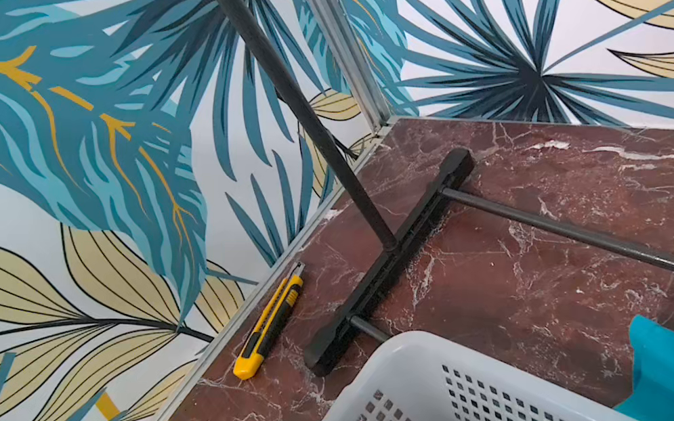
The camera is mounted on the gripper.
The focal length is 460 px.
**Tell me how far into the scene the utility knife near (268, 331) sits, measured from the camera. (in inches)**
About 22.4 inches.

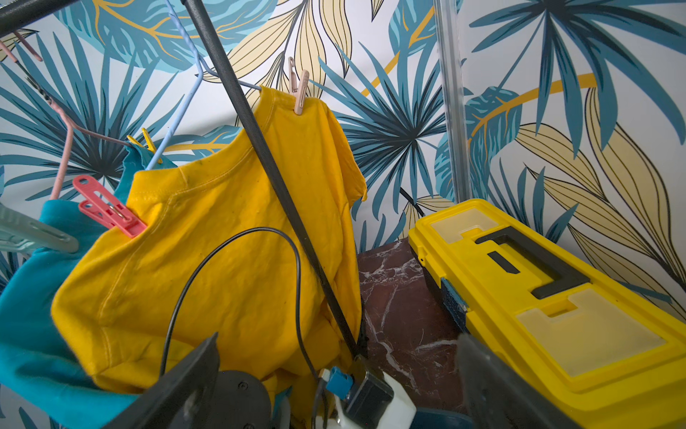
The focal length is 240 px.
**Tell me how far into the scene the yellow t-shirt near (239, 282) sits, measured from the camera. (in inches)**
About 10.2 inches.

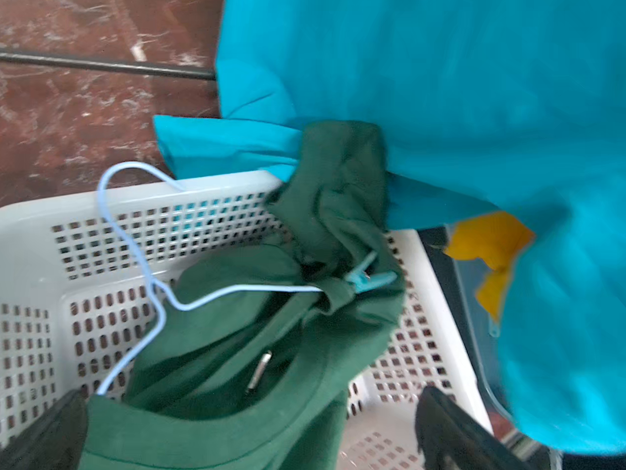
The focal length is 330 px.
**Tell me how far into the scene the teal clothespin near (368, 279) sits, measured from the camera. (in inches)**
About 11.7 inches.

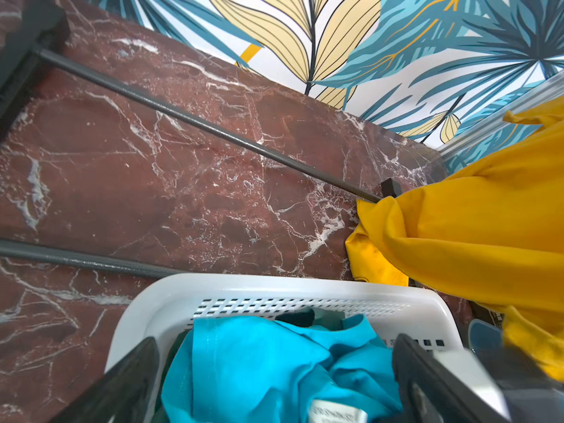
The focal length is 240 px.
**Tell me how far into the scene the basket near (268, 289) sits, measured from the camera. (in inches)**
About 7.3 inches.

